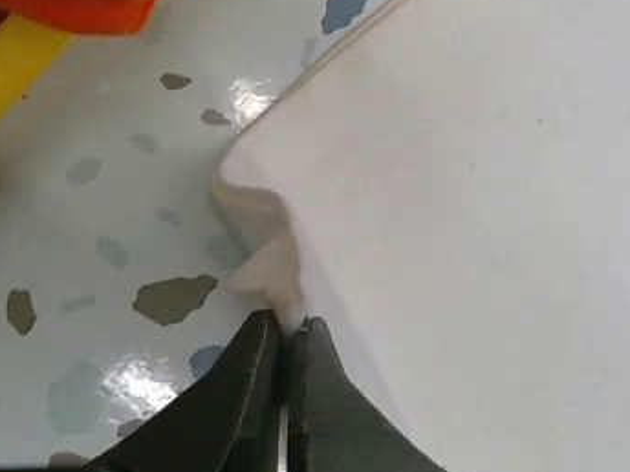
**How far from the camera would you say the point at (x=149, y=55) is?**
About 21.4 cm.

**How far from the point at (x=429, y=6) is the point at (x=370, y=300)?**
About 10.1 cm.

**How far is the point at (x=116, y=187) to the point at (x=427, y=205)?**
About 10.3 cm.

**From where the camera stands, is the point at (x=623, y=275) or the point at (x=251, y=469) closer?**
The point at (x=251, y=469).

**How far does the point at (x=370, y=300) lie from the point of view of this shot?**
About 24.6 cm.

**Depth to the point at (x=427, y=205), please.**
About 24.6 cm.

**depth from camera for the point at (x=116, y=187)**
About 21.7 cm.

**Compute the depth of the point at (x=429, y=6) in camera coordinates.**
About 23.5 cm.

